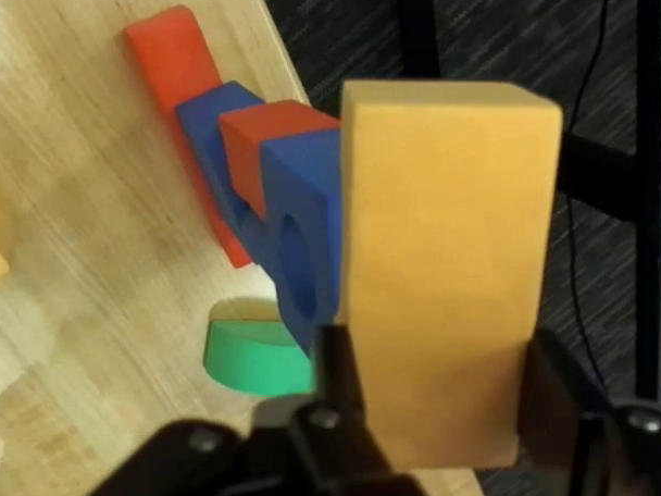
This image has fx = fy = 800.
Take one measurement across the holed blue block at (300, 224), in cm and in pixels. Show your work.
Real span ~ 7.9 cm
Endpoints: (300, 135), (300, 345)
Span in the image = 345 - 135 = 210 px
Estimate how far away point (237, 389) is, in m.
0.526
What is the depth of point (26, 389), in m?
0.523
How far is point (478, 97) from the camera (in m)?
0.156
